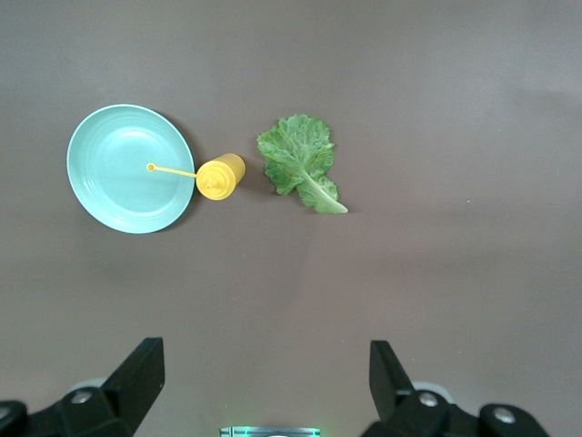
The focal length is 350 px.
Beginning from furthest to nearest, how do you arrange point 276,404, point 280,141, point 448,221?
point 276,404 > point 448,221 > point 280,141

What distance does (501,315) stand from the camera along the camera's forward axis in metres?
0.620

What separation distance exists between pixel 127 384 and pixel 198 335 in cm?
55.4

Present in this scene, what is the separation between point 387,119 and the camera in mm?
543

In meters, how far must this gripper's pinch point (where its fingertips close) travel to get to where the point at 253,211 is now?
0.427

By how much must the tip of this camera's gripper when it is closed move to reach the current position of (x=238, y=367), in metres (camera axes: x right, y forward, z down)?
(-0.091, 0.488, 0.214)

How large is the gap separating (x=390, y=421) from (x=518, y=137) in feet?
1.934

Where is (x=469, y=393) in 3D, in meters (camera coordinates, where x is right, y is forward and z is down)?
(0.334, 0.660, 0.328)

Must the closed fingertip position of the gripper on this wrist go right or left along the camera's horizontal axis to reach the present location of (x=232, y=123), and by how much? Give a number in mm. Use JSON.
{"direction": "left", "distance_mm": 84}

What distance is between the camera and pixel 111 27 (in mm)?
514

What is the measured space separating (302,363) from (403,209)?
33.4 cm

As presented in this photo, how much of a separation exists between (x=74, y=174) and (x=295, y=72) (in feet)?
1.234

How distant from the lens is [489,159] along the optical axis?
555mm

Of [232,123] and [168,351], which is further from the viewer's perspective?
[168,351]

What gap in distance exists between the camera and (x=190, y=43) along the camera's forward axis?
51.9cm

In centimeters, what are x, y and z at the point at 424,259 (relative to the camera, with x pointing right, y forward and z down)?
(22.2, 59.7, 6.8)

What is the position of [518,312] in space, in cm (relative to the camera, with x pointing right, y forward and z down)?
(40.0, 61.9, 16.4)

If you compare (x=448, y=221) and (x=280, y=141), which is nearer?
(x=280, y=141)

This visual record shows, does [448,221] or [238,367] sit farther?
[238,367]

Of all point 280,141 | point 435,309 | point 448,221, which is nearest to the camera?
point 280,141

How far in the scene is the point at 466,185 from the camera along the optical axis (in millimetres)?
565

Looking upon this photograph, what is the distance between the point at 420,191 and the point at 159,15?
0.479 m

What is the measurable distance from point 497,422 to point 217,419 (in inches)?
27.76

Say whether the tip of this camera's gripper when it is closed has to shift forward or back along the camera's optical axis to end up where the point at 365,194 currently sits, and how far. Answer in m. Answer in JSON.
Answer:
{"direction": "forward", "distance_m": 0.408}

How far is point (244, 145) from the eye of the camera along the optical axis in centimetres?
55.5

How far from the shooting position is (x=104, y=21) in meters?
0.513

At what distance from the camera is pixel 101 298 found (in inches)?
24.44
